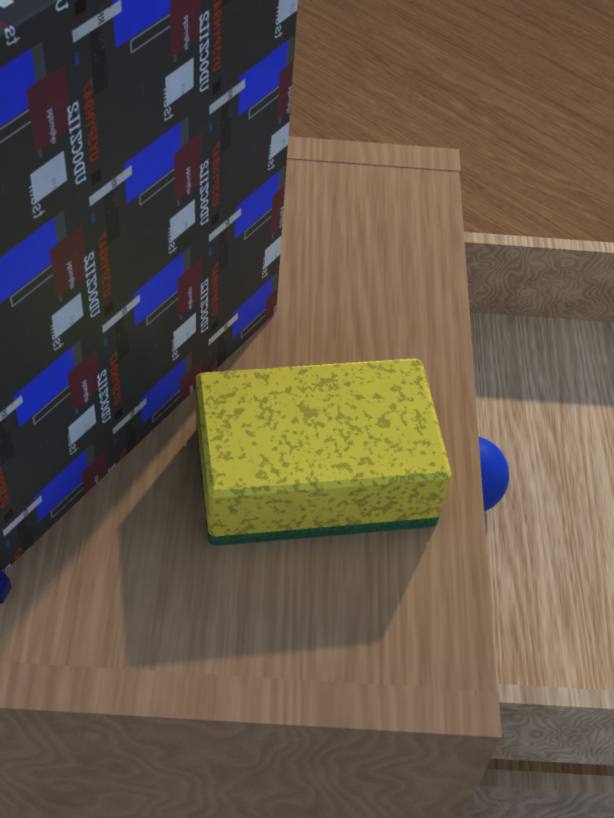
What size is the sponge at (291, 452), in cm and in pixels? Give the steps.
Actual size ≈ 9.6 cm
Edge pixels: (199, 460), (442, 439)
Apparent size = √((442 − 199)² + (460 − 439)²) = 244 px
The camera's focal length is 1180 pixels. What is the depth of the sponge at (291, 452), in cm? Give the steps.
Depth = focal length × actual size / apparent size = 1180 × 9.6 / 244 = 46.4 cm
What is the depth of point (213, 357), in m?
0.518
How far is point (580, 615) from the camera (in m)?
0.562
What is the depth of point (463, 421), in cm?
51.9
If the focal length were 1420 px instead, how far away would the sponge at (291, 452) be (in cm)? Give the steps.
Depth = focal length × actual size / apparent size = 1420 × 9.6 / 244 = 55.9 cm
